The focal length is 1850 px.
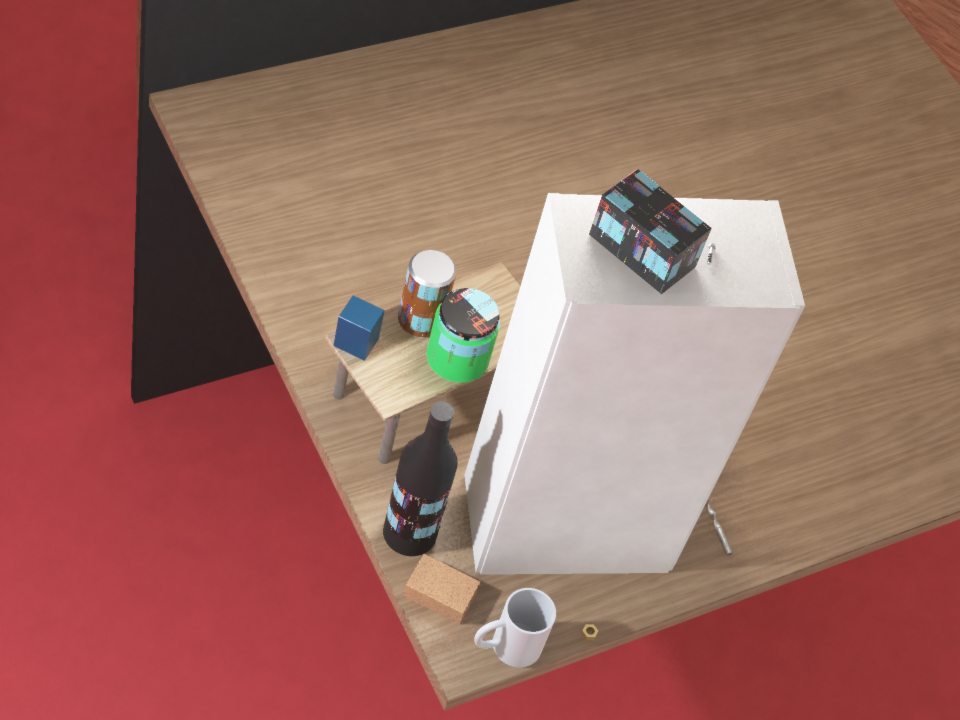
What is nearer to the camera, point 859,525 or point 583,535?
point 583,535

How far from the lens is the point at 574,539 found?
98.57 inches

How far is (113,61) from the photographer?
13.796 ft

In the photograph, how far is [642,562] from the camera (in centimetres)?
257.6

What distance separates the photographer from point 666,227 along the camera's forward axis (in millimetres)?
2061

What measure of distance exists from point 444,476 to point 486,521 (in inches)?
4.61

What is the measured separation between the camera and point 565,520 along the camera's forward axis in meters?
2.459

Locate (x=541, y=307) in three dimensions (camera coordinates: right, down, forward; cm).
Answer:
(7.3, -6.2, 218.6)

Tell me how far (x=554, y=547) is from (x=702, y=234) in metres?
0.618

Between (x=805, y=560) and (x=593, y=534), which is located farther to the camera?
(x=805, y=560)

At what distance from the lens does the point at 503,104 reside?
309.7 centimetres

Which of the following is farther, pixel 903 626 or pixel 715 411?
pixel 903 626

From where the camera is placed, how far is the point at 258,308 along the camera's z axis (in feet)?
9.062

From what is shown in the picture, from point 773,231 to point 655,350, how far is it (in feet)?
0.659

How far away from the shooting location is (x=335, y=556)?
3.546m

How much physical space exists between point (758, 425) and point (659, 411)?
561 mm

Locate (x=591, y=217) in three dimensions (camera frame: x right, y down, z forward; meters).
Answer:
(0.129, -0.165, 2.149)
